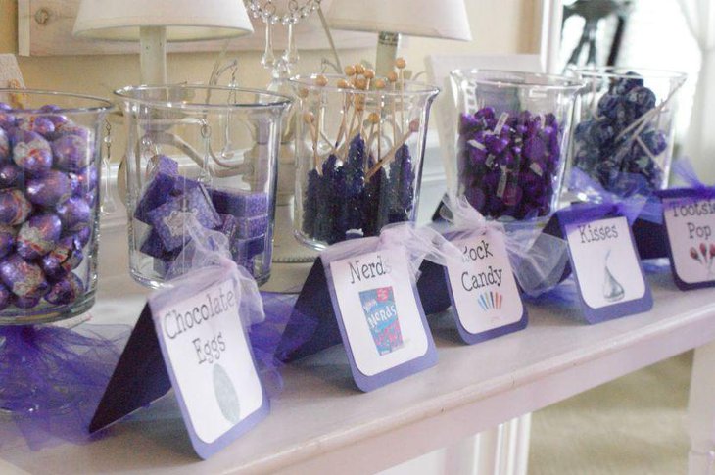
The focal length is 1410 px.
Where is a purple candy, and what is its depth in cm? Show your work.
Location: (177, 216)
Edge pixels: (156, 230), (211, 203)
Size in pixels = √((211 - 156)² + (230 - 203)²) = 61 px
Physical size ≈ 4.3 cm
Distance from the camera = focal length × physical size / size in pixels = 1410 × 4.3 / 61 = 99.4 cm
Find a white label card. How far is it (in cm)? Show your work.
Location: (212, 359)
Edge pixels: (196, 295), (225, 432)
Size in pixels = √((225 - 196)² + (432 - 295)²) = 140 px
Physical size ≈ 8.9 cm
Distance from the camera = focal length × physical size / size in pixels = 1410 × 8.9 / 140 = 89.6 cm
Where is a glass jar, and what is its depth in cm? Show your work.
Location: (201, 172)
Edge pixels: (181, 272), (211, 86)
Size in pixels = √((211 - 181)² + (272 - 86)²) = 188 px
Physical size ≈ 13.5 cm
Distance from the camera = focal length × physical size / size in pixels = 1410 × 13.5 / 188 = 101.2 cm
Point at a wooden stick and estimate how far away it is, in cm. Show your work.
Location: (393, 150)
Edge pixels: (365, 178), (418, 121)
Size in pixels = √((418 - 365)² + (178 - 121)²) = 78 px
Physical size ≈ 6.1 cm
Distance from the camera = focal length × physical size / size in pixels = 1410 × 6.1 / 78 = 110.3 cm
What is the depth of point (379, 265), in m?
1.013
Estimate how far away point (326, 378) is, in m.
1.008
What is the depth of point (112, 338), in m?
0.982
